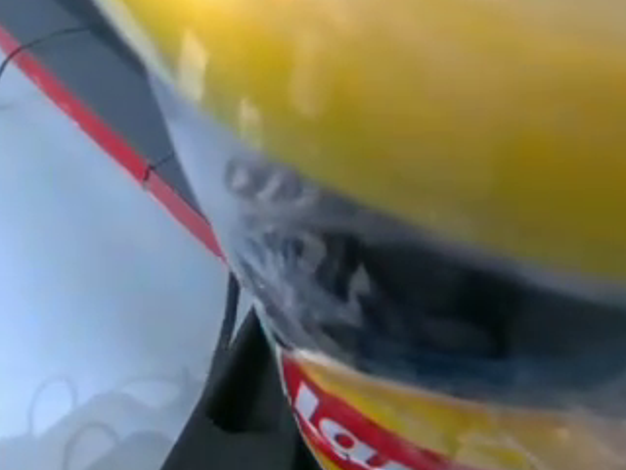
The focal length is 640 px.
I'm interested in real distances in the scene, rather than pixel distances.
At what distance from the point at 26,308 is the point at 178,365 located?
12.01 inches

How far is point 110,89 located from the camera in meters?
1.314

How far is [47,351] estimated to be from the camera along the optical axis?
114.7 centimetres

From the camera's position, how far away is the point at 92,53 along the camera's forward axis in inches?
53.95

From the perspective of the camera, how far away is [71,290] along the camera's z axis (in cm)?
119.8

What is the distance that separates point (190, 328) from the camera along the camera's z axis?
3.710 ft

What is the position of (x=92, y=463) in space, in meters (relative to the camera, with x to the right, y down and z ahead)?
(-0.338, 0.357, 1.039)

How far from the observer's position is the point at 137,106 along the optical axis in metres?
1.279

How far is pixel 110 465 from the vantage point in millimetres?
1033

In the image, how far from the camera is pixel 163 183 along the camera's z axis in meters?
1.187

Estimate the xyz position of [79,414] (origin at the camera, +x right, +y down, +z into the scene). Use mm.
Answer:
(-372, 291, 1082)

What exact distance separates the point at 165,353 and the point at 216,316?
103 millimetres

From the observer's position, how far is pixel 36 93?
1.445 meters

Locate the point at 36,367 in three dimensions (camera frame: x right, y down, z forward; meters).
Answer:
(-0.457, 0.223, 1.135)
